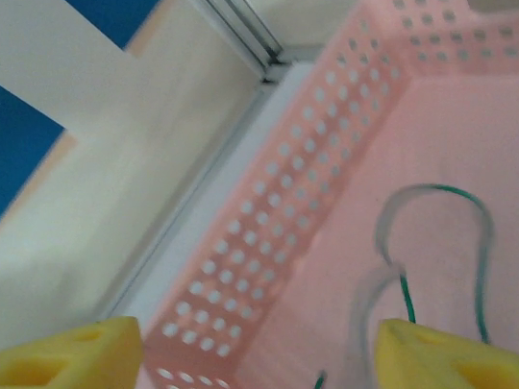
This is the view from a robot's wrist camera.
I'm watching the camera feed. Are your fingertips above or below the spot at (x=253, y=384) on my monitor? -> Above
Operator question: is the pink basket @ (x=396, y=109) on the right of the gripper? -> Yep
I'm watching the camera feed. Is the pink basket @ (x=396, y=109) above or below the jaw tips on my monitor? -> Above
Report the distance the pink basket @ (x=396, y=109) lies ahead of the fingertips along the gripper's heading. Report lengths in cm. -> Approximately 22.1 cm
